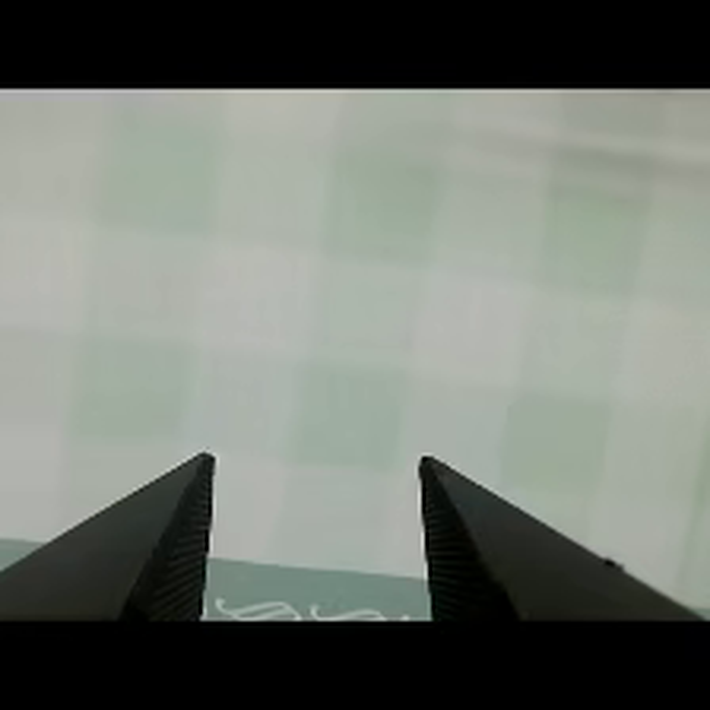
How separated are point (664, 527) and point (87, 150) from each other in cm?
25.6

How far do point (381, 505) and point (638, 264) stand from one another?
13.2cm

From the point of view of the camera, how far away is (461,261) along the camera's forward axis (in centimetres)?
27.9

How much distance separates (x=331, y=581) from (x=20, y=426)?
4.96 inches

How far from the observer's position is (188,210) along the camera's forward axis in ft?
0.881

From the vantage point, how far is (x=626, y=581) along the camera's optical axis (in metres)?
0.078

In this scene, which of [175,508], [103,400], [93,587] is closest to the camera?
[93,587]

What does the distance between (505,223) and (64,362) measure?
16.6cm

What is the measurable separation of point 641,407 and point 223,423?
0.159 meters

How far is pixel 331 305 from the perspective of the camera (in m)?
0.276

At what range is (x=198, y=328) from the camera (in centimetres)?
27.2

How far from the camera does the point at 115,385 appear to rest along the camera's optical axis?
0.890ft

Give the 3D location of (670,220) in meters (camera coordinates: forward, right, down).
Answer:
(0.285, 0.127, -0.055)

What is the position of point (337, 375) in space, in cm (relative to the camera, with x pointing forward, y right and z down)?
(27.9, 0.2, 0.3)

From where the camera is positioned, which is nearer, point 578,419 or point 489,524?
point 489,524

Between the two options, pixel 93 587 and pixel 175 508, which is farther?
pixel 175 508

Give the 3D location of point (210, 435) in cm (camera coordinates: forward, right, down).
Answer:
(27.6, -4.3, 2.5)

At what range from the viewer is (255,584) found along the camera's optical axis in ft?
0.926

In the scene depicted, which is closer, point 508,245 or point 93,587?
point 93,587

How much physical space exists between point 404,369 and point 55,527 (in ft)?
0.455

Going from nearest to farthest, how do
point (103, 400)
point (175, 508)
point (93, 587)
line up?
point (93, 587) → point (175, 508) → point (103, 400)

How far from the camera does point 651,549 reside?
0.972 feet

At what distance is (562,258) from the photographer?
28.3 centimetres
